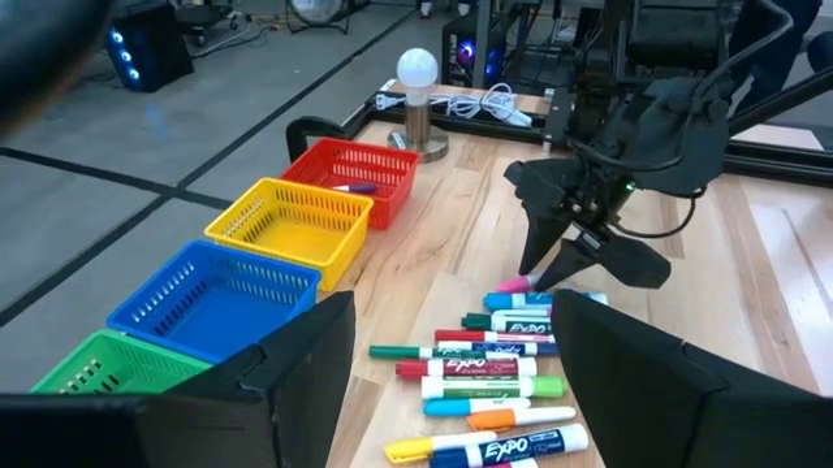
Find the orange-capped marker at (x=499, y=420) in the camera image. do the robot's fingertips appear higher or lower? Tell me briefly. In the camera image, the robot's fingertips appear higher than the orange-capped marker at (x=499, y=420).
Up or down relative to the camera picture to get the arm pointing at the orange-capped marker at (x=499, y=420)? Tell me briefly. Down, in the image.
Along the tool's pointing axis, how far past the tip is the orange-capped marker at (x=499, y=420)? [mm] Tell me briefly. Estimated 169 millimetres.
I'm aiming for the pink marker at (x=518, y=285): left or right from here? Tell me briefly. Right!
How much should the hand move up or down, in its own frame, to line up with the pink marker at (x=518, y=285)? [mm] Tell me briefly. It's 142 millimetres down.
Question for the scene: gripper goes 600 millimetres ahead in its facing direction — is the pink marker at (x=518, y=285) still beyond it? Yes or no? no
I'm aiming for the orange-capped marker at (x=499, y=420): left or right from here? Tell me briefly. Should be right.
